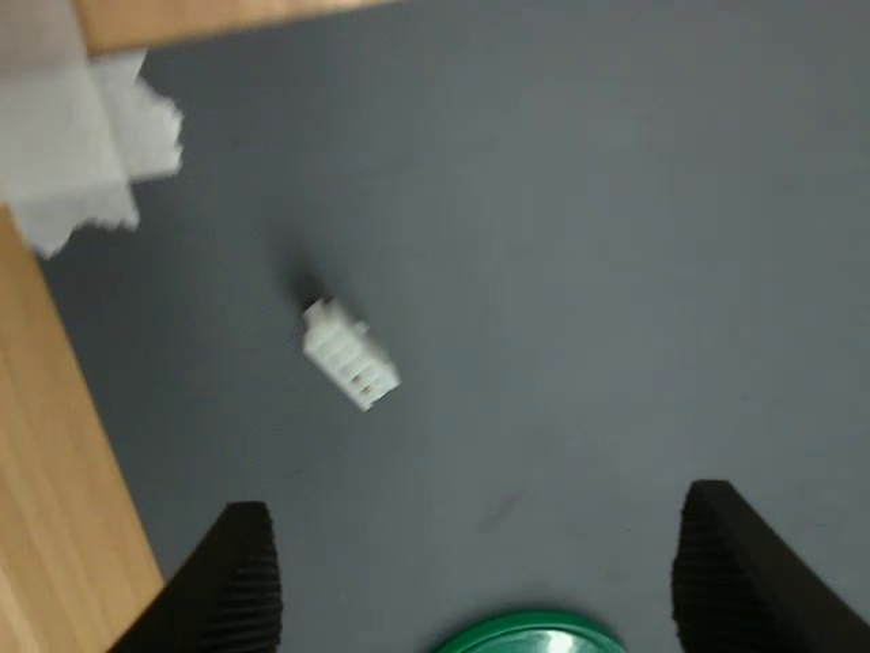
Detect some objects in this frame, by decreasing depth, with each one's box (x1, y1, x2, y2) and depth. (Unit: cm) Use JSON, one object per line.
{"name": "white plastic connector", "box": [303, 299, 400, 411], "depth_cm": 21.3}
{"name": "white masking tape", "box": [0, 0, 181, 256], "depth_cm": 20.8}

